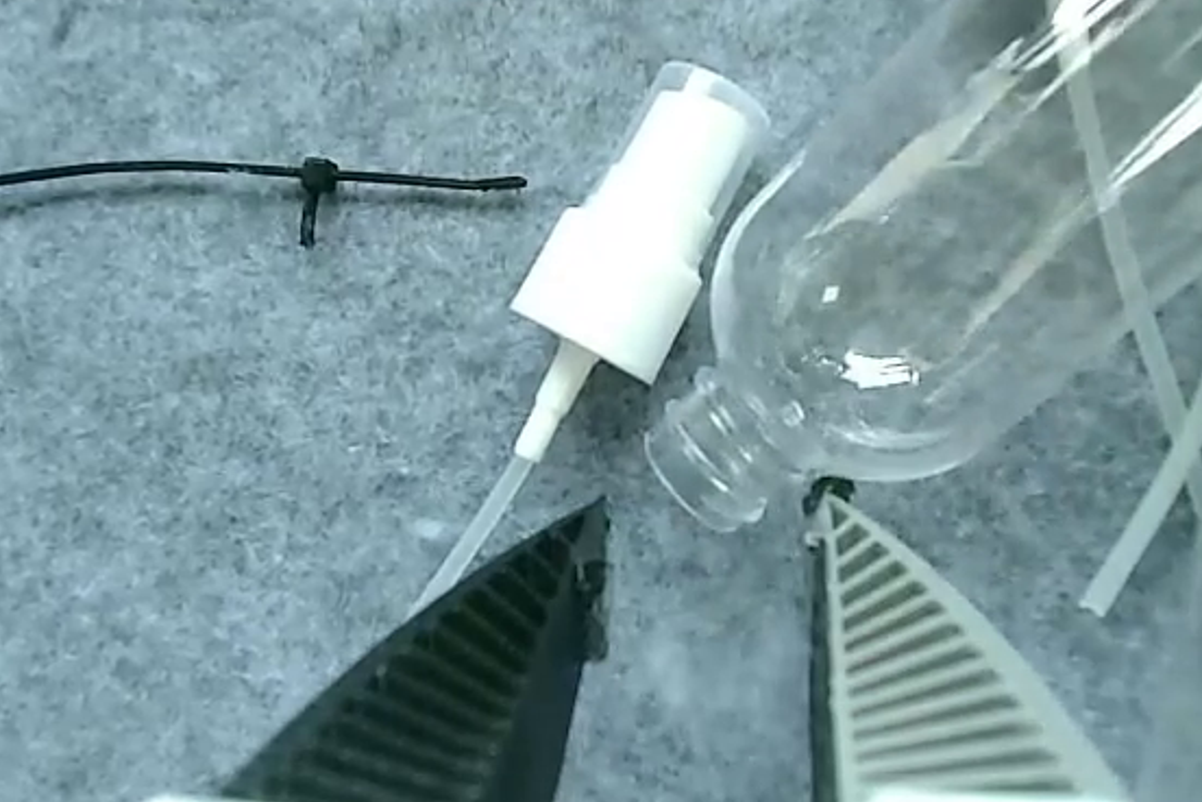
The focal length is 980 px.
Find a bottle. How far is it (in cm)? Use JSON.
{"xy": [913, 286], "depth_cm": 13.7}
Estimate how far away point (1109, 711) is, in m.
0.134
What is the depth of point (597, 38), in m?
0.155
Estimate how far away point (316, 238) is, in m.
0.164
